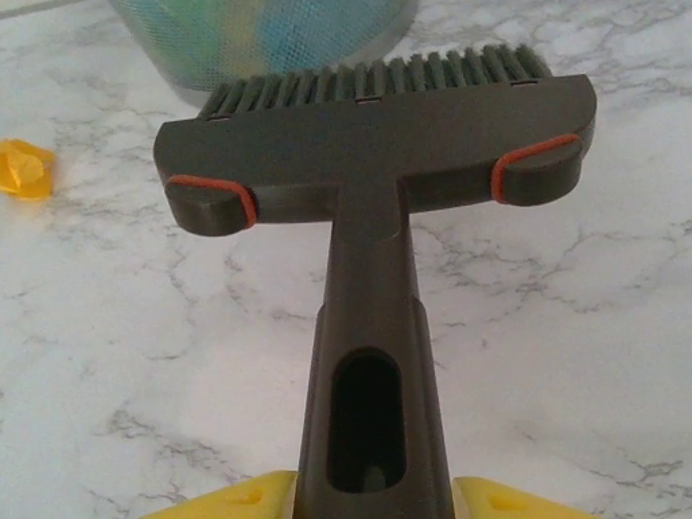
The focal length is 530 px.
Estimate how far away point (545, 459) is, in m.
0.21
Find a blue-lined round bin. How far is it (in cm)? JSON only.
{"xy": [255, 16], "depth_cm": 31.8}
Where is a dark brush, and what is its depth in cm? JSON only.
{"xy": [374, 152], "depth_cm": 15.3}
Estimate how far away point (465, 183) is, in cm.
14.6
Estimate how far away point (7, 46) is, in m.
0.52
